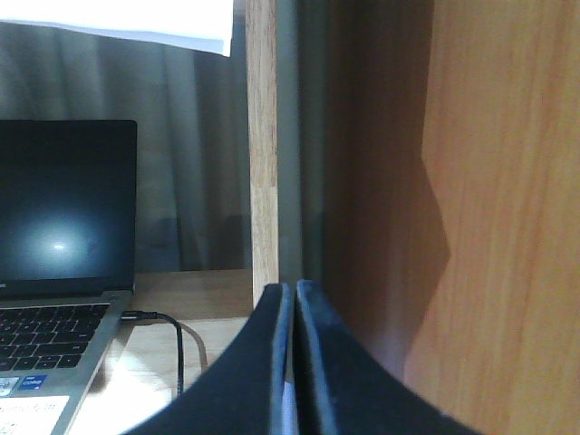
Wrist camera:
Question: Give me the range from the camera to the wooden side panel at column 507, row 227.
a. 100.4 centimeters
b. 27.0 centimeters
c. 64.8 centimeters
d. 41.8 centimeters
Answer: b. 27.0 centimeters

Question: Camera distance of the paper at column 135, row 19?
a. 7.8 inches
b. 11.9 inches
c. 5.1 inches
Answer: a. 7.8 inches

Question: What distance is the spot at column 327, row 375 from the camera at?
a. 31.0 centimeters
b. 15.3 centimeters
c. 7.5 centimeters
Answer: c. 7.5 centimeters

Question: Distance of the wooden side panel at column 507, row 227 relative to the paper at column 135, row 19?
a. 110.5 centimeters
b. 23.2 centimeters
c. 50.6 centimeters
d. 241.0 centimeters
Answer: b. 23.2 centimeters

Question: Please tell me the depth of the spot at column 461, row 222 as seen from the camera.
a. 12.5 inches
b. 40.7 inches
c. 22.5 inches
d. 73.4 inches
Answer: a. 12.5 inches

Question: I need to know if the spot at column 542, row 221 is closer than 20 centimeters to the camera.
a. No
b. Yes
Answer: a. No

